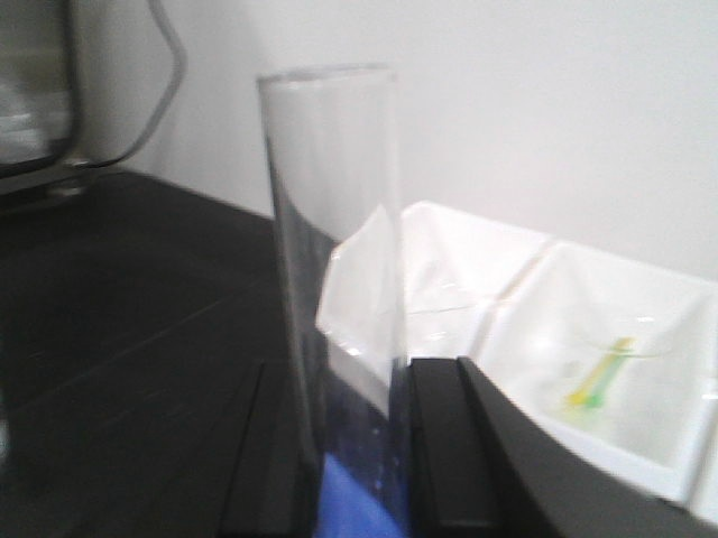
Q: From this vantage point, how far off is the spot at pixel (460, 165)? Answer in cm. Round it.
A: 68 cm
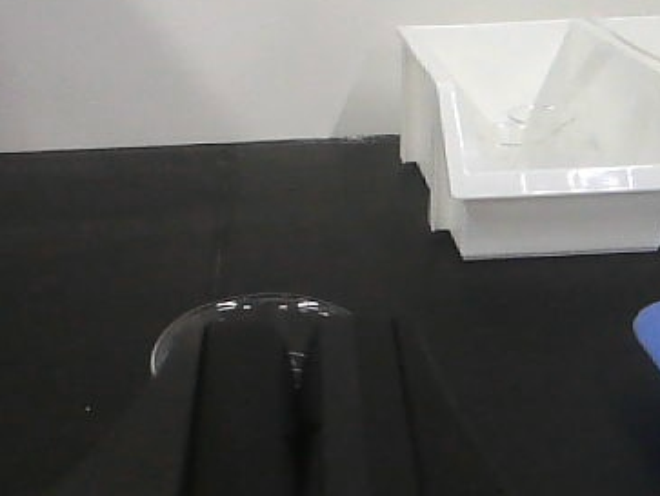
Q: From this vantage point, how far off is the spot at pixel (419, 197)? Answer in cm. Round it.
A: 70 cm
